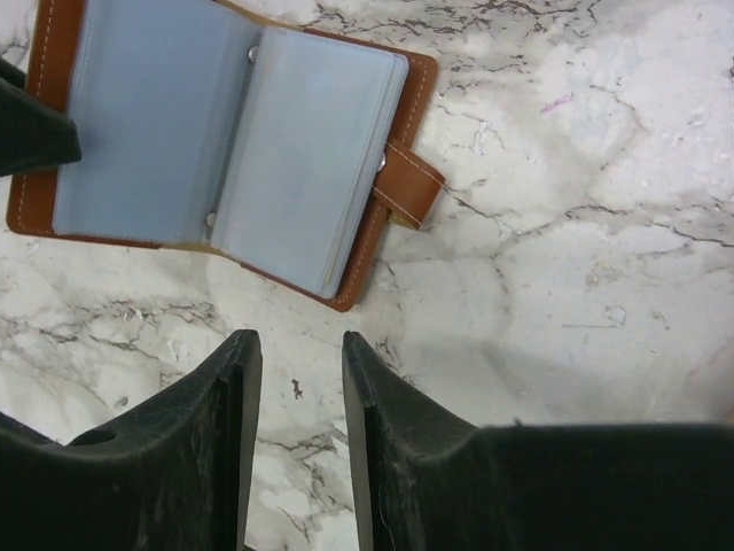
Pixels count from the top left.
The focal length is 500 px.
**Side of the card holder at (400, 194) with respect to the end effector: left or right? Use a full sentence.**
Compared with the jaws, the card holder at (400, 194) is off to the right.

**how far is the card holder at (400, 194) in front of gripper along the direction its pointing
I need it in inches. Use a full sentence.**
In the pointing direction, the distance still to close between the jaws and the card holder at (400, 194) is 2.5in.

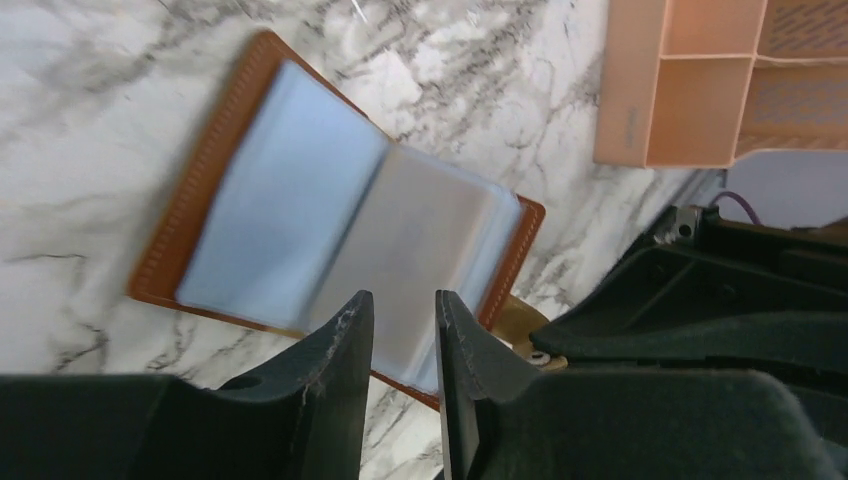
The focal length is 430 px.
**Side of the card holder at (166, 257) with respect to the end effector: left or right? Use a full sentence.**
Compared with the jaws, the card holder at (166, 257) is off to the left.

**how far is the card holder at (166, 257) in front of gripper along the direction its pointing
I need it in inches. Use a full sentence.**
In the pointing direction, the distance still to close between the jaws and the card holder at (166, 257) is 0.5in.

